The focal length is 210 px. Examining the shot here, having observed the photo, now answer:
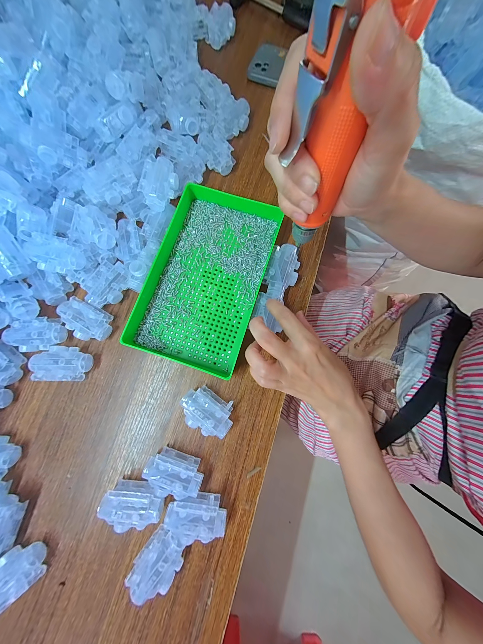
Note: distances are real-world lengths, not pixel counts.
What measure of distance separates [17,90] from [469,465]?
73.5cm

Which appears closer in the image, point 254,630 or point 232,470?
point 232,470

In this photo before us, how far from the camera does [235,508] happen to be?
26.5 cm

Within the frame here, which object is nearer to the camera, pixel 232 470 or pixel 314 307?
pixel 232 470

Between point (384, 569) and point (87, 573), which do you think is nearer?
point (384, 569)

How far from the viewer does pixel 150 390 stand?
292mm

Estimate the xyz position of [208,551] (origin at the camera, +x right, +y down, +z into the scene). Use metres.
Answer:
(-0.040, 0.276, 0.255)

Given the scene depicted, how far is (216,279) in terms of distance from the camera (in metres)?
0.307

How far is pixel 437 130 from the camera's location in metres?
0.248

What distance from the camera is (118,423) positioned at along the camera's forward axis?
28.5cm

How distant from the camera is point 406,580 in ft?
0.669

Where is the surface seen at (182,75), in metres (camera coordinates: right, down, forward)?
(-0.098, -0.409, 0.352)

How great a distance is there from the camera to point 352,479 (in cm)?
23.0

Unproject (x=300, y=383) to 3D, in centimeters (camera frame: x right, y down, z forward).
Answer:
(6.3, 6.6, 22.7)

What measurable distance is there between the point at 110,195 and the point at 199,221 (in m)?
0.125

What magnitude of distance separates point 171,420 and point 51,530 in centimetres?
18.8

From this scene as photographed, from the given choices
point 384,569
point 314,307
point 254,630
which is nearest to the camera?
point 384,569

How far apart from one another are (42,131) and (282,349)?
42.0 centimetres

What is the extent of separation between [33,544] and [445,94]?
69.4cm

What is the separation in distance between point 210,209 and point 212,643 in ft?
1.771

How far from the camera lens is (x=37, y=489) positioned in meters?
0.270

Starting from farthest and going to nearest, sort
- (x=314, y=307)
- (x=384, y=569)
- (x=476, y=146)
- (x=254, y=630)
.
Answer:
(x=254, y=630), (x=314, y=307), (x=476, y=146), (x=384, y=569)

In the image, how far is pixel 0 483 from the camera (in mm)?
258
